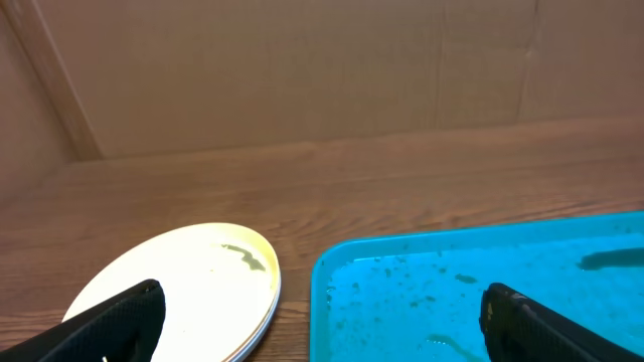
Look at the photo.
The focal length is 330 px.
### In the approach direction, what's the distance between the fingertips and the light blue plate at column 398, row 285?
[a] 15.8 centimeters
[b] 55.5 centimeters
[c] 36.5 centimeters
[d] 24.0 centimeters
a

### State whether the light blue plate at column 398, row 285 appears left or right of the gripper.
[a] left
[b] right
b

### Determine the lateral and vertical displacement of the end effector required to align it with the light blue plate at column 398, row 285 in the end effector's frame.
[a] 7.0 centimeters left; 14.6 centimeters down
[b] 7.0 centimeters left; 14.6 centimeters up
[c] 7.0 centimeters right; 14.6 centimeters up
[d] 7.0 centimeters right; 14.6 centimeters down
d

